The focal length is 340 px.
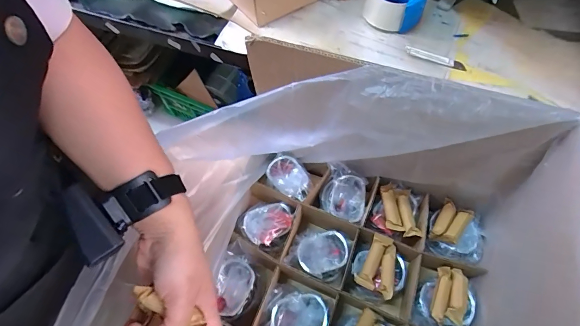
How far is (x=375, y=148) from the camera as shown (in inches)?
17.29

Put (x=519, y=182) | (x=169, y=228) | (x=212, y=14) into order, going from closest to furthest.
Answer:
(x=169, y=228), (x=519, y=182), (x=212, y=14)

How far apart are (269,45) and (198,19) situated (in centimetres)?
28.2

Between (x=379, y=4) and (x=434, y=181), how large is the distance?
0.311 meters

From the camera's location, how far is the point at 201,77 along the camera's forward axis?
908 mm

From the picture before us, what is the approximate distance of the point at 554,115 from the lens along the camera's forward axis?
315 mm

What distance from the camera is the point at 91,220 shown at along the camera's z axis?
31.4cm

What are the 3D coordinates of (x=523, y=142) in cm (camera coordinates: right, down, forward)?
(26.2, -2.3, 35.8)

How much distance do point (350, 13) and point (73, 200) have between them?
51.3cm

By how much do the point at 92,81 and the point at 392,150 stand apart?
0.330 metres

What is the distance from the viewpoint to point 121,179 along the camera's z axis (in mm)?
324

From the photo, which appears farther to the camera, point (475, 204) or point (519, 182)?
point (475, 204)

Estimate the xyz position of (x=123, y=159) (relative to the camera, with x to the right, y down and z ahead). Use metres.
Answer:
(-0.149, -0.004, 0.319)

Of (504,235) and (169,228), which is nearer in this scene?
(169,228)

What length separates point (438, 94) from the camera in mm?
344

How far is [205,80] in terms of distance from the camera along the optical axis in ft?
2.975

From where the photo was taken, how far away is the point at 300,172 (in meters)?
0.576

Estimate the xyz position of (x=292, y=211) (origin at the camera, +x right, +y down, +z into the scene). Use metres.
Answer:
(0.005, 0.077, 0.549)

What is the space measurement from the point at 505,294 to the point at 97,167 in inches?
19.51

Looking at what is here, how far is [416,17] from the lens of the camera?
55.5 centimetres

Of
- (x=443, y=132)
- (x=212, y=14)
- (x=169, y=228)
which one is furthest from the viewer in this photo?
(x=212, y=14)

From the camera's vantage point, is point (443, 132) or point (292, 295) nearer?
point (443, 132)

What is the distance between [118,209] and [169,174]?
5.2 cm
